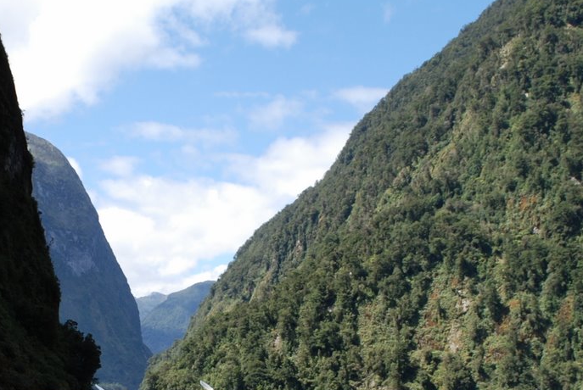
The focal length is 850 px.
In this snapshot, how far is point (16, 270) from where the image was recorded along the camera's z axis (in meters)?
66.9

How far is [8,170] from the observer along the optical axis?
72219 millimetres

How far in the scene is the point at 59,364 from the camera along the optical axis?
69.2m

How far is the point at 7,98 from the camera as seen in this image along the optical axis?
75461mm

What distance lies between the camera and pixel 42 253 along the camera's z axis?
74.3 m
